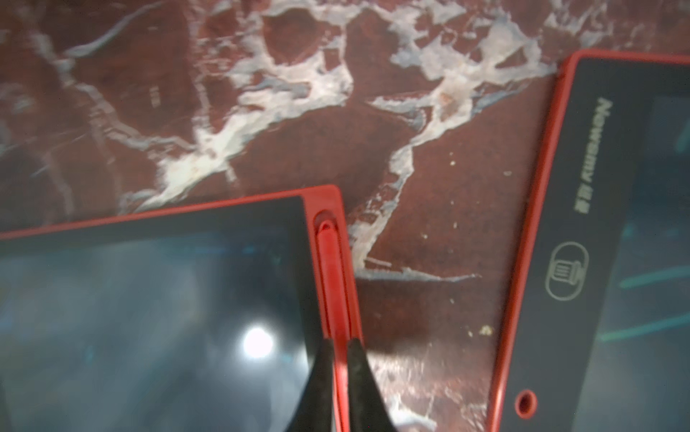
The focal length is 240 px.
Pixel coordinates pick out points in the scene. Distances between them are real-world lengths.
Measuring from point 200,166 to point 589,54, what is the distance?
0.503ft

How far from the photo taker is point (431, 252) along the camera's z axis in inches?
3.90

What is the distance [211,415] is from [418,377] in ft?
0.323

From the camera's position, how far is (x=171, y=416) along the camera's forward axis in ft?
0.388

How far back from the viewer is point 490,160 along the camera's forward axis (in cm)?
9.3

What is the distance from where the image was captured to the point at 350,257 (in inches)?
3.96

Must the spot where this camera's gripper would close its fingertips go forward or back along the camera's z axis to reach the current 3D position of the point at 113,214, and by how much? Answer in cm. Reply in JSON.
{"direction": "forward", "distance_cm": 2.0}

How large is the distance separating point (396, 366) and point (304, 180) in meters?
0.085

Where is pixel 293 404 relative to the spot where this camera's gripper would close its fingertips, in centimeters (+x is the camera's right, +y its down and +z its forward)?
(-1.3, -0.4, -3.1)

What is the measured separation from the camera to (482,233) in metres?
0.096

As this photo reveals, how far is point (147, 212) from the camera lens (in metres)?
0.111

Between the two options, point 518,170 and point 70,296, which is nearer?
point 518,170

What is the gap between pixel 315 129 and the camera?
100 mm

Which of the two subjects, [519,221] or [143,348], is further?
[143,348]

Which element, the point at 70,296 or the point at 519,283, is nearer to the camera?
the point at 519,283

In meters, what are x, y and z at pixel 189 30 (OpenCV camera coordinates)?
(-0.063, -0.072, 0.102)

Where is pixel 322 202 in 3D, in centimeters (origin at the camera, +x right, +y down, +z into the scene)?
(-0.7, -0.4, 9.9)

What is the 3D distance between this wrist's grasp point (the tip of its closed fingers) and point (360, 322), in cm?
1.5

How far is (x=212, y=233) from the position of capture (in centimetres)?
10.6

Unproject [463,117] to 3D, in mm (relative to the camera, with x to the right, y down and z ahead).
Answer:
(48, -34, 93)

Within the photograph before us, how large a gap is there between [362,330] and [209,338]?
7.0cm

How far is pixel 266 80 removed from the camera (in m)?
0.100

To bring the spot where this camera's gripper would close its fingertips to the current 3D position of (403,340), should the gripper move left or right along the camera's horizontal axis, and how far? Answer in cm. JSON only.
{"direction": "right", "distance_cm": 2.7}

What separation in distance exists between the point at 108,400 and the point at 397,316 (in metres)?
0.150

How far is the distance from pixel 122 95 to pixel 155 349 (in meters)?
0.110
